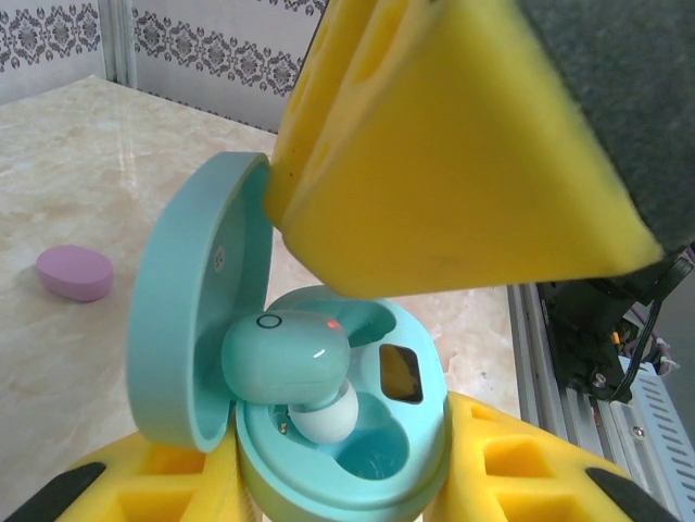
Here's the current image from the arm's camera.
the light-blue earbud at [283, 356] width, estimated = 0.021 meters.
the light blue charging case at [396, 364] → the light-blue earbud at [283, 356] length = 0.028 meters.
